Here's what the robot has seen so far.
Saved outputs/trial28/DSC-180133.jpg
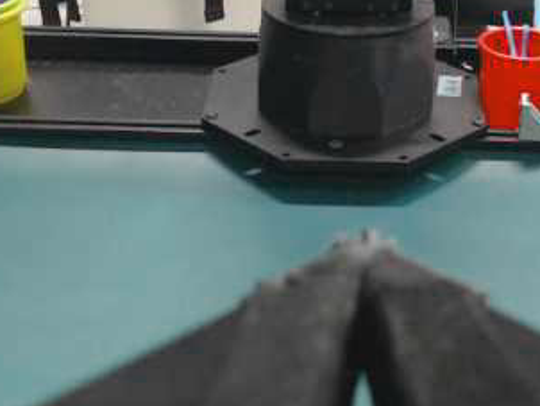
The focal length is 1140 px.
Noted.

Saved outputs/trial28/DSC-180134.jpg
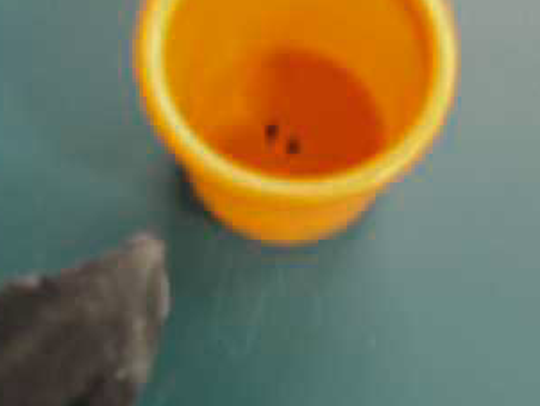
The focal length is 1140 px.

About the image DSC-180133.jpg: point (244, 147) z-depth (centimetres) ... 86.9
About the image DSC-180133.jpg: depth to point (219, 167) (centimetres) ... 86.2
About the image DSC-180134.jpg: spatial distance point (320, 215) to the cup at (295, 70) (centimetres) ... 5.9
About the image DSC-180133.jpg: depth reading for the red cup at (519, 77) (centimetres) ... 93.5
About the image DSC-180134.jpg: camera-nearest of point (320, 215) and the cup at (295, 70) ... point (320, 215)
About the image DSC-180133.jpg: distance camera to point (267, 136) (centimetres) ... 86.9
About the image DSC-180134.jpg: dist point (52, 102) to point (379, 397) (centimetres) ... 10.9
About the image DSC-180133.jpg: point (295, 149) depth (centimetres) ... 85.0
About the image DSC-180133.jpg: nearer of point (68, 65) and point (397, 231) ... point (397, 231)
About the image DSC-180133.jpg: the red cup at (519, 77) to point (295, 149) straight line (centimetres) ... 21.4
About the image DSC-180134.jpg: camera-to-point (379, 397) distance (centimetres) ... 27.0
